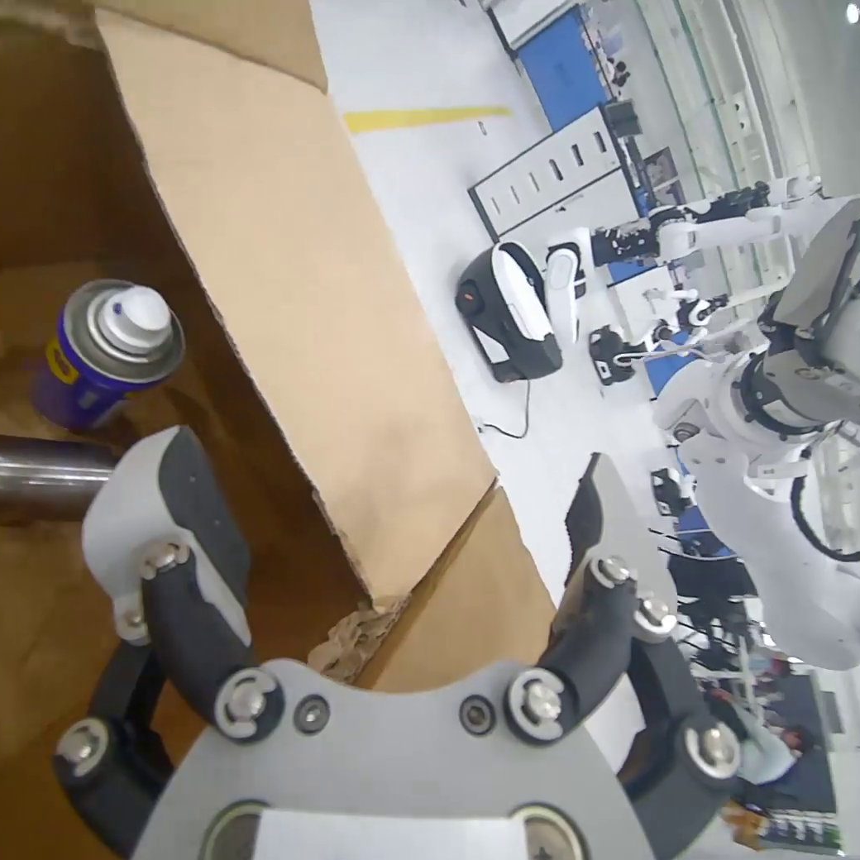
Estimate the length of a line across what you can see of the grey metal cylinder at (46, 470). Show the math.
Real size ≈ 3.8 cm
Edge pixels: (43, 519), (48, 439)
Size in the image = √((48 − 43)² + (519 − 439)²) = 80 px
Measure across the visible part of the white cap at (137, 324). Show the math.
Real size ≈ 2.6 cm
Edge pixels: (120, 291), (150, 350)
Size in the image = √((150 − 120)² + (350 − 291)²) = 66 px
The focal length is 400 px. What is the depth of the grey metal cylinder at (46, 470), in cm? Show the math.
Distance = focal length × real size ÷ size in the image = 400 × 3.8 ÷ 80 = 19.0 cm
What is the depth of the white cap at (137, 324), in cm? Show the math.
Distance = focal length × real size ÷ size in the image = 400 × 2.6 ÷ 66 = 15.8 cm
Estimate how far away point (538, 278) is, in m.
2.01
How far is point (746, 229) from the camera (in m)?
1.34
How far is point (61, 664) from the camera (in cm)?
18.1
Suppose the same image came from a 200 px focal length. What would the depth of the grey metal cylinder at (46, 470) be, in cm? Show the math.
Distance = focal length × real size ÷ size in the image = 200 × 3.8 ÷ 80 = 9.5 cm
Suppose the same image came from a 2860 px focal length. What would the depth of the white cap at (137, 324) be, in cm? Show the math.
Distance = focal length × real size ÷ size in the image = 2860 × 2.6 ÷ 66 = 112.7 cm
